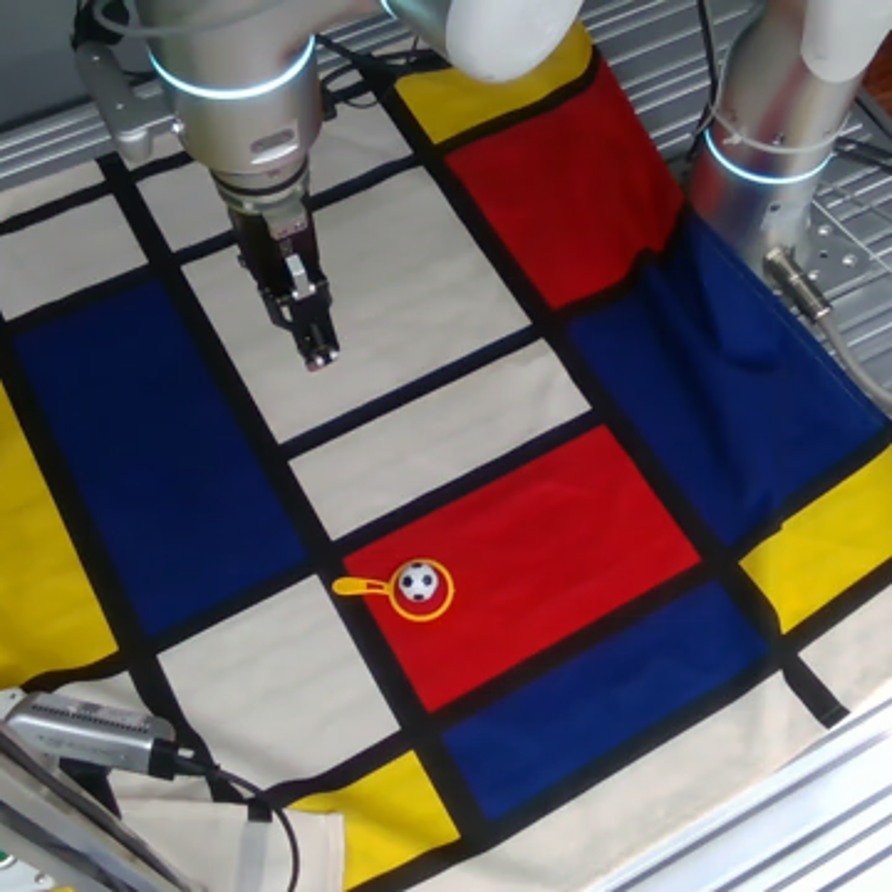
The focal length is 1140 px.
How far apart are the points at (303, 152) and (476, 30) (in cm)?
17.8
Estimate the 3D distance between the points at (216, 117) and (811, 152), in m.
0.588
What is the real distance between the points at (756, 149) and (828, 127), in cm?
6.5
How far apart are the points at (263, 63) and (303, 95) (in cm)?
5.1
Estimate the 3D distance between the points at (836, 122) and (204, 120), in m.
0.599
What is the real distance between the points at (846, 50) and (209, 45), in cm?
54.9
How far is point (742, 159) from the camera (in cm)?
107.2
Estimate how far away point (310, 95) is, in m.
0.726
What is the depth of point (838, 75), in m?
0.968
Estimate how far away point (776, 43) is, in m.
0.957
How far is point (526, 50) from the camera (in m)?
0.649
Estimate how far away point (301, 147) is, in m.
0.746
